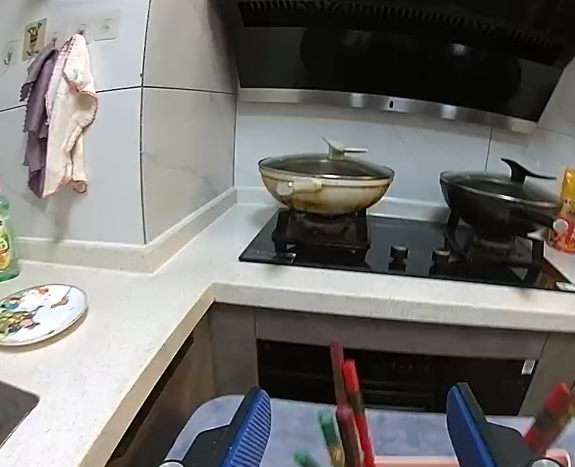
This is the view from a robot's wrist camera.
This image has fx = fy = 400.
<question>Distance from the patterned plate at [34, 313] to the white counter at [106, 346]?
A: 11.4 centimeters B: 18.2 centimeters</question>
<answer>B: 18.2 centimeters</answer>
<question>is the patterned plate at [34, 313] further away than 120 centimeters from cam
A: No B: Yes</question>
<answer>A: No</answer>
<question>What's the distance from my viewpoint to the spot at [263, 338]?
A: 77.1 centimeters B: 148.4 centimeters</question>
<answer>A: 77.1 centimeters</answer>
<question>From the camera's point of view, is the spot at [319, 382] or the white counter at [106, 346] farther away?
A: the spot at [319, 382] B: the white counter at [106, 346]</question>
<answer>A: the spot at [319, 382]</answer>
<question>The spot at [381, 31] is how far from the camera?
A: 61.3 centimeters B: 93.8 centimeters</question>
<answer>B: 93.8 centimeters</answer>
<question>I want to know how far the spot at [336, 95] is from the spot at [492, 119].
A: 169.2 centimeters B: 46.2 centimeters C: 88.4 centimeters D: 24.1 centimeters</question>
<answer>B: 46.2 centimeters</answer>
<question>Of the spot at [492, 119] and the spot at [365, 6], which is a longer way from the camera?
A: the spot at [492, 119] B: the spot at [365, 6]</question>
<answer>A: the spot at [492, 119]</answer>
